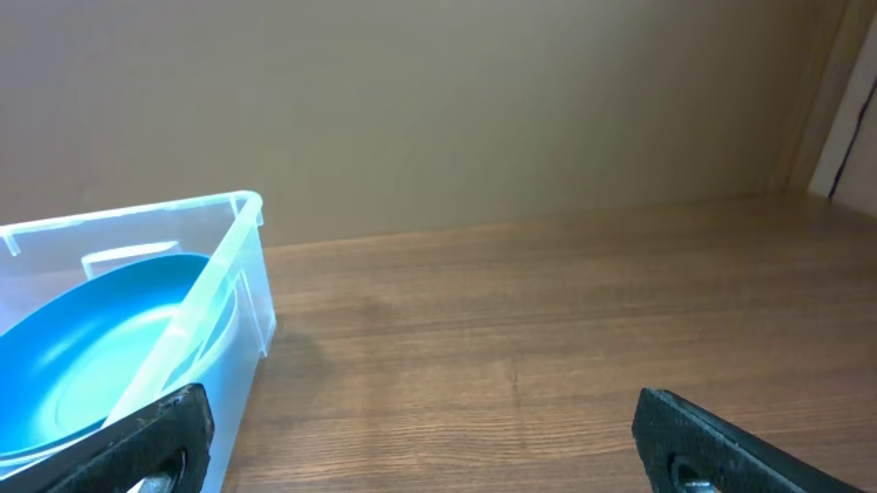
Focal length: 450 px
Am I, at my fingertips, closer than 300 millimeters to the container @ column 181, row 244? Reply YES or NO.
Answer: NO
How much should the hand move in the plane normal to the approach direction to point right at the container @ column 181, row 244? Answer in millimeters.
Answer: 251 millimeters to the left; 109 millimeters down
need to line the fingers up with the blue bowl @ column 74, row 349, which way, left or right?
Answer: left
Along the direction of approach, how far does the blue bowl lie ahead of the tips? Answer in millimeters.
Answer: 240 millimeters
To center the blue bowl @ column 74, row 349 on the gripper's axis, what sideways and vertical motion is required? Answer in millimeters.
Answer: 318 millimeters to the left; 174 millimeters down
